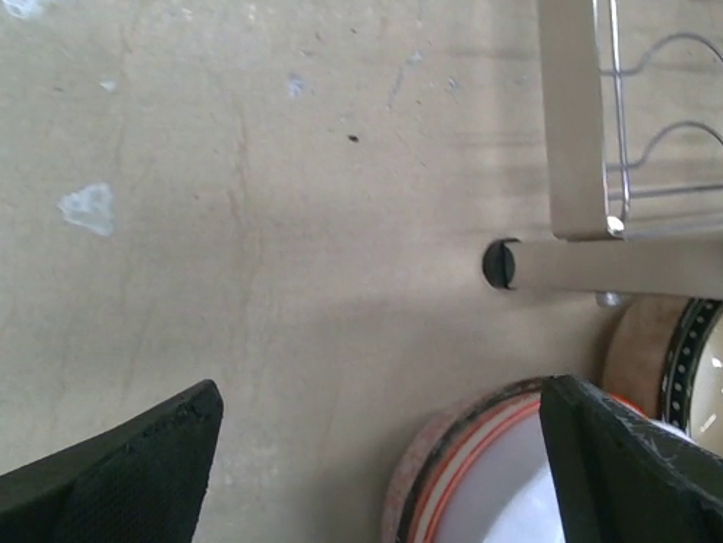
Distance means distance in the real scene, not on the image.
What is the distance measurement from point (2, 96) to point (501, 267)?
0.191 m

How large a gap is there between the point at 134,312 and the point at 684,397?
207 mm

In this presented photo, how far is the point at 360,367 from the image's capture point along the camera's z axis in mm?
253

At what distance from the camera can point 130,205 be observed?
21.9 centimetres

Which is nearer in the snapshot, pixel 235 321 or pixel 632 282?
pixel 632 282

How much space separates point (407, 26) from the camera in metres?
0.256

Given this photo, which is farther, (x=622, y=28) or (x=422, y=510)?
(x=622, y=28)

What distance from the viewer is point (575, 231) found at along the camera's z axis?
0.703 ft

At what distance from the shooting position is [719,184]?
0.332 m

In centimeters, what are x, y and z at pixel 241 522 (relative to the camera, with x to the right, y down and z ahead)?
(-4.4, 9.4, 23.6)

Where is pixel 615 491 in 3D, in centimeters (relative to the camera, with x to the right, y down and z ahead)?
(4.4, 3.8, 10.3)

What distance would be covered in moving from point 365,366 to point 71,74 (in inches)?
5.76

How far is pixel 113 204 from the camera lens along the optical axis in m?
0.217

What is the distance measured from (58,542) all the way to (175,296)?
0.477 feet

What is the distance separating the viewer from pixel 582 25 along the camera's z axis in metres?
0.205

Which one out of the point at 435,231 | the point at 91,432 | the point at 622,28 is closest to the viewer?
the point at 91,432

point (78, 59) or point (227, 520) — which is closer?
point (78, 59)

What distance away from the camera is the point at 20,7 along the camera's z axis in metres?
0.206

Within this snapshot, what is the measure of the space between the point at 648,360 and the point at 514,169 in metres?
0.102

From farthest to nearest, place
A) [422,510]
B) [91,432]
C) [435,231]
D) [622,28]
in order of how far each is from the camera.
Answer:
[622,28] → [435,231] → [91,432] → [422,510]

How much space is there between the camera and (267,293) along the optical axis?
0.238m

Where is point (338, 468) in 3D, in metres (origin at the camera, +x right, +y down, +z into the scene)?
(-0.009, 0.079, 0.250)

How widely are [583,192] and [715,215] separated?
6.82 inches
